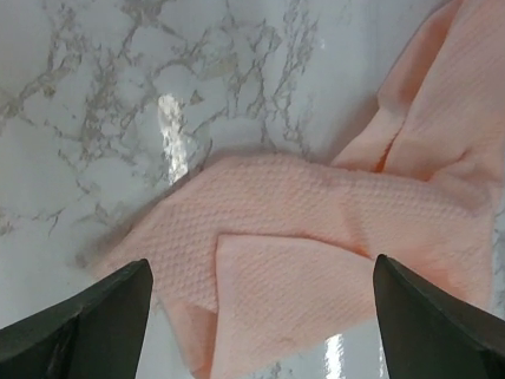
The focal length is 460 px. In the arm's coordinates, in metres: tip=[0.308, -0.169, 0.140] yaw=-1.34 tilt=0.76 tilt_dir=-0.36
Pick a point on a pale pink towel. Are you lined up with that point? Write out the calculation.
Pale pink towel: pixel (262, 252)
Where the gripper would land if lowered straight down: (154, 193)
Error right in the picture ≈ 0.069 m
Error up in the picture ≈ -0.048 m
Picture right, in the arm's axes = (cos(yaw), sin(yaw)) = (cos(-1.34), sin(-1.34)) = (0.229, -0.973)
Picture up, in the arm's axes = (-sin(yaw), cos(yaw)) = (0.973, 0.229)
Move = error right × picture right + error up × picture up = 0.069 × (0.229, -0.973) + (-0.048) × (0.973, 0.229) = (-0.031, -0.078) m
Target = tip + move = (0.308, -0.169) + (-0.031, -0.078) = (0.277, -0.247) m
Distance to move = √((-0.031)² + (-0.078)²) = 0.084 m
Lined up (within 0.02 m)? 0.084 ≥ 0.02, so no
